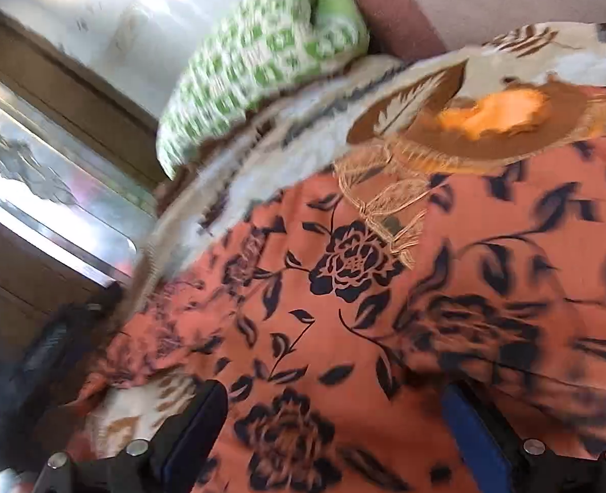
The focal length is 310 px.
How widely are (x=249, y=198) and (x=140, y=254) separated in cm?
30.1

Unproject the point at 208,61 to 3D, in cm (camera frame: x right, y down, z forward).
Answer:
(-17.0, -33.1, 46.3)

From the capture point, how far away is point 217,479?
0.159 m

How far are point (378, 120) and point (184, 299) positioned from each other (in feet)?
0.982

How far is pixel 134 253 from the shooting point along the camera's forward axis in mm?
925

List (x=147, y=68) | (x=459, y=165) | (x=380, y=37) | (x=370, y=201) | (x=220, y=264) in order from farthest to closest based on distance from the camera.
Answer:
1. (x=147, y=68)
2. (x=380, y=37)
3. (x=220, y=264)
4. (x=370, y=201)
5. (x=459, y=165)

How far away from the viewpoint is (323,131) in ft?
1.188

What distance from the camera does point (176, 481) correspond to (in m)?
0.061

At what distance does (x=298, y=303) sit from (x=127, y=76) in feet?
3.868

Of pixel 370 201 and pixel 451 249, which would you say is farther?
pixel 370 201

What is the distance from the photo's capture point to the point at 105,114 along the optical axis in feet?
2.848

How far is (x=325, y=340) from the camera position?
183mm

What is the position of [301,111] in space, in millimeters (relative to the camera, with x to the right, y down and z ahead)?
(-5, -193, 414)

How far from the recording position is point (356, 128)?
325mm

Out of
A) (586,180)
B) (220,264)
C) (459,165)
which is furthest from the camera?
(220,264)

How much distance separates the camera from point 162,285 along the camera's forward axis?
0.458 metres

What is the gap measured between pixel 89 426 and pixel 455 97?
29.26 inches

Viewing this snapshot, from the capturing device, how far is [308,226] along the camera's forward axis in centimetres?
25.2

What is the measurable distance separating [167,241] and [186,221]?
0.052 m

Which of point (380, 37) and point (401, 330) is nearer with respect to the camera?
point (401, 330)

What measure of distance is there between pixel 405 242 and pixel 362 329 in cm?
5.9

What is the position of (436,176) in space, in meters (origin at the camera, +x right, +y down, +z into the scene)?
(0.088, -0.049, 0.192)

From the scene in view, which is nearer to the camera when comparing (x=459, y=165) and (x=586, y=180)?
(x=586, y=180)
